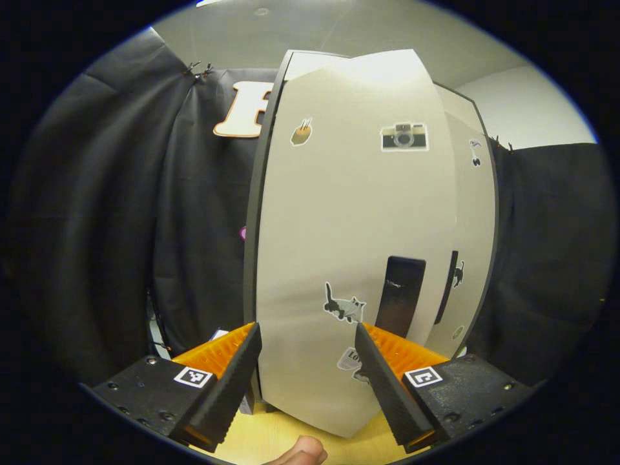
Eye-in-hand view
Does the spot at pixel (397,354) fall at a range of less than 39 mm from the camera? no
Which lies at the greater depth: the spot at pixel (334,92) or the spot at pixel (251,107)? Reply in plain English. The spot at pixel (251,107) is deeper.
depth of the spot at pixel (268,199)
Report lengths in mm. Reply in plain English. The spot at pixel (268,199) sits about 288 mm away.
Tell me how far into the scene the spot at pixel (197,113) sits, measured from the camera. Report lengths in mm. Reply in plain English. Depth: 583 mm.
